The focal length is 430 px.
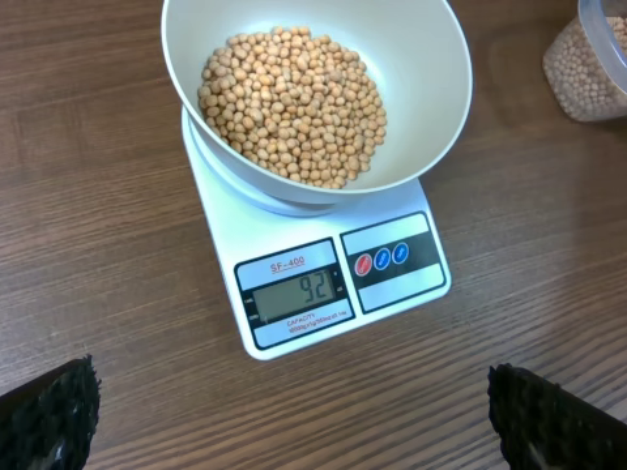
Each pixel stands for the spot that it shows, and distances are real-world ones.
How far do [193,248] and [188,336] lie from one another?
0.183 ft

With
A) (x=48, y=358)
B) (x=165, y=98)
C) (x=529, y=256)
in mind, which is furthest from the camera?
(x=529, y=256)

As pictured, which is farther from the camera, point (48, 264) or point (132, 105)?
point (132, 105)

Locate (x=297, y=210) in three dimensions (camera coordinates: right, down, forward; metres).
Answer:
(-0.010, -0.015, 0.261)

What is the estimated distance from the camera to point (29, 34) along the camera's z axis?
0.286 metres

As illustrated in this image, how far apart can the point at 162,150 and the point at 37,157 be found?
3.05 inches

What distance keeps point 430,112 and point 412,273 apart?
106 millimetres

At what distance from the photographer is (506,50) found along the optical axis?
392 mm

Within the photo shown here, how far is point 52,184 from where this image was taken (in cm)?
26.5

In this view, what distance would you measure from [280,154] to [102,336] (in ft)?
0.499

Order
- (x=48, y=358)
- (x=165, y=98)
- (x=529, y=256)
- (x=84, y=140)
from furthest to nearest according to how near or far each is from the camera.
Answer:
(x=529, y=256)
(x=165, y=98)
(x=84, y=140)
(x=48, y=358)

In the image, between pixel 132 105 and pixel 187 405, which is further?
pixel 132 105

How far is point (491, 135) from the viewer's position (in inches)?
14.26

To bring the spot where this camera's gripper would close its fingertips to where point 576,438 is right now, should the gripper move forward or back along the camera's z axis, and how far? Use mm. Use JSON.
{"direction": "back", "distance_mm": 24}

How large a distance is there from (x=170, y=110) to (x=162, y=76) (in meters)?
0.028

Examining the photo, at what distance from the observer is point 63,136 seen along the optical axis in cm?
27.4

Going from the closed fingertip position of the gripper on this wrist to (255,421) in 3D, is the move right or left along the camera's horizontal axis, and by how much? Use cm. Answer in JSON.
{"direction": "left", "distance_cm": 3.3}

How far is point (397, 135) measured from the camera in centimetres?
28.0

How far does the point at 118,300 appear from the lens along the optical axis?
0.843ft

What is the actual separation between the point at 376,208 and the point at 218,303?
0.123 metres

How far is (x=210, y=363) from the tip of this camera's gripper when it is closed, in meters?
0.182

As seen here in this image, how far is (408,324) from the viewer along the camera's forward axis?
0.299 m

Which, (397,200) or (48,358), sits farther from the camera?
(397,200)

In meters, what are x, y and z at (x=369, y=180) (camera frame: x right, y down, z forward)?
(0.034, -0.034, 0.264)

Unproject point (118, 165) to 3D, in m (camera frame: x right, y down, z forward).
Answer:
(-0.130, -0.046, 0.278)

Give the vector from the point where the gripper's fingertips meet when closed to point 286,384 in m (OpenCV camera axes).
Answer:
(-0.014, 0.061, 0.174)

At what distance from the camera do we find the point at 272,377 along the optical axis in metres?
0.268
